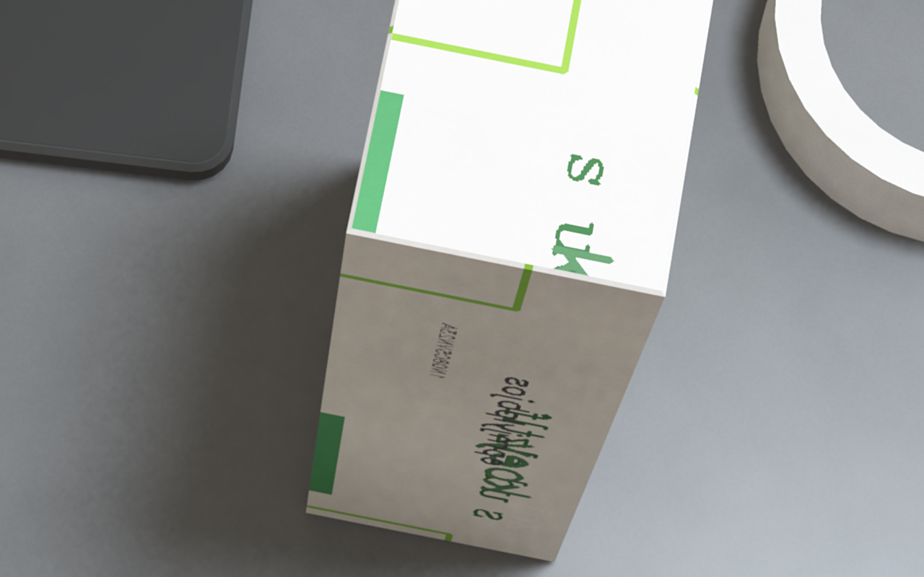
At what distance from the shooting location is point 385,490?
2.197 feet

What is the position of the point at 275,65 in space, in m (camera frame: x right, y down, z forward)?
(-0.047, -0.056, 0.740)

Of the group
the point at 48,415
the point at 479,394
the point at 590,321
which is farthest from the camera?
the point at 48,415

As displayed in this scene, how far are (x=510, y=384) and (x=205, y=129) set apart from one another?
0.514 ft

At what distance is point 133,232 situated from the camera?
719 mm

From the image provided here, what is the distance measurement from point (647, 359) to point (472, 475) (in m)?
0.084

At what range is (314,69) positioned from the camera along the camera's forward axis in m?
0.740

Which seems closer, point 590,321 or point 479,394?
point 590,321

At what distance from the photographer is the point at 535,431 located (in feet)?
2.030

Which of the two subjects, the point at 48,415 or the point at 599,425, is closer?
the point at 599,425

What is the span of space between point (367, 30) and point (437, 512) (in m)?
0.137

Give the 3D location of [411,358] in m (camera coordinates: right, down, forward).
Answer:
(-0.010, 0.014, 0.593)

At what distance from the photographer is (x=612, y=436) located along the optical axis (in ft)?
2.330

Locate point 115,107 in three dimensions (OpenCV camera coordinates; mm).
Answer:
(-85, -45, 722)

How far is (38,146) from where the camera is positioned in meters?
0.717

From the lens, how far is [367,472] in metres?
0.661

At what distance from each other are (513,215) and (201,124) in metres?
0.194

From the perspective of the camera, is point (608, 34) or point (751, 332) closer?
point (608, 34)

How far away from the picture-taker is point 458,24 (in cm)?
56.0

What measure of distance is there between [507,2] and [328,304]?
0.557 ft

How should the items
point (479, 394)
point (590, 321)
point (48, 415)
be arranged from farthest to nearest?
point (48, 415)
point (479, 394)
point (590, 321)

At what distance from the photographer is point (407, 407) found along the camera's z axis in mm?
619

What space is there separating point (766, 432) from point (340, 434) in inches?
4.90
